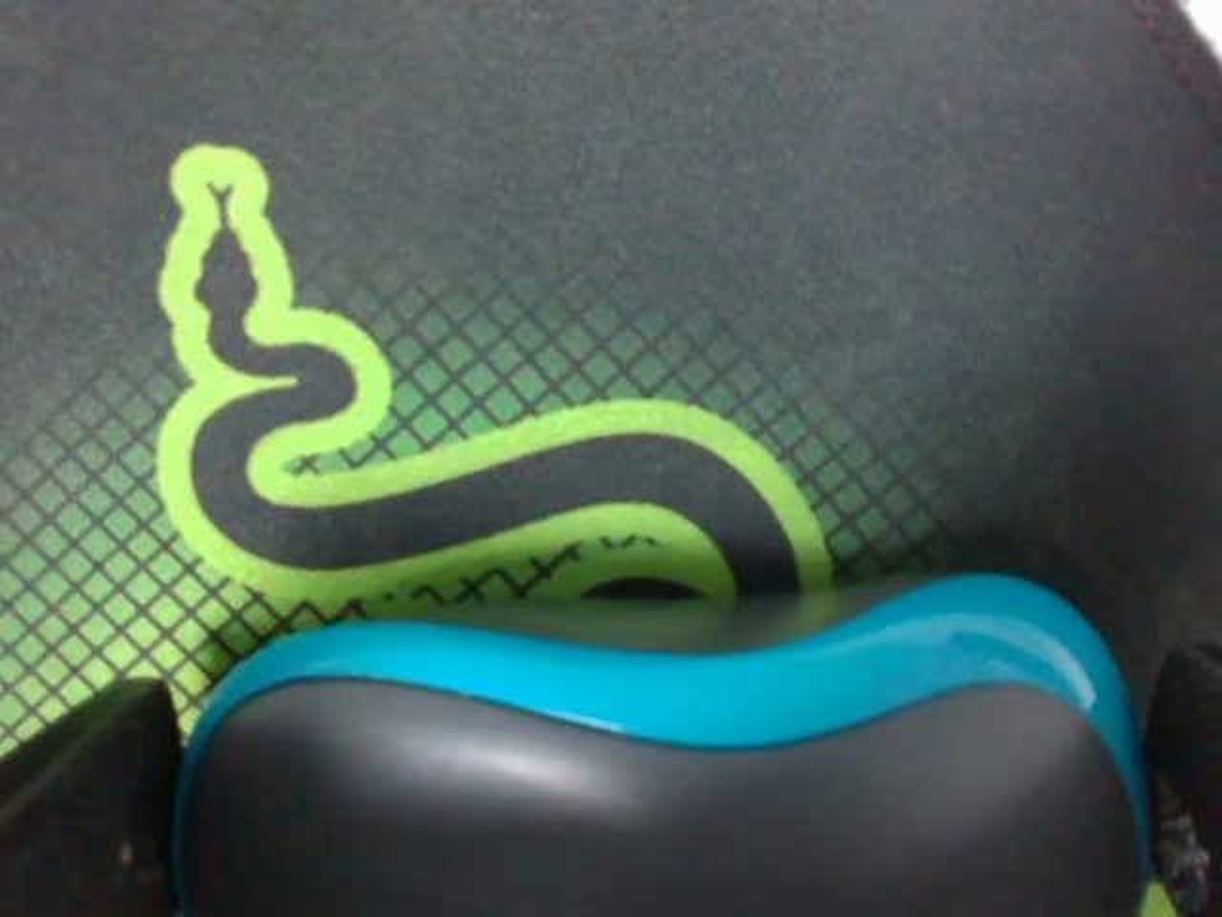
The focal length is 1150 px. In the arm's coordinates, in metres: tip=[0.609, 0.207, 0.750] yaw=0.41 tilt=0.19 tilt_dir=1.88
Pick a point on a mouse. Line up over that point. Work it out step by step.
Mouse: pixel (669, 767)
Where the gripper would land: (654, 748)
Gap right in the picture ≈ 0.000 m
Gap up in the picture ≈ 0.010 m
Picture right, in the arm's axes = (cos(yaw), sin(yaw)) = (cos(0.41), sin(0.41)) = (0.917, 0.399)
Picture up, in the arm's axes = (-sin(yaw), cos(yaw)) = (-0.399, 0.917)
Move = gap right × picture right + gap up × picture up = 0.000 × (0.917, 0.399) + 0.010 × (-0.399, 0.917) = (-0.004, 0.009) m
Goal = tip + move = (0.609, 0.207) + (-0.004, 0.009) = (0.605, 0.216) m
Distance to move = √((-0.004)² + 0.009²) = 0.010 m
Lined up already (within 0.02 m)? 0.010 < 0.02, so yes
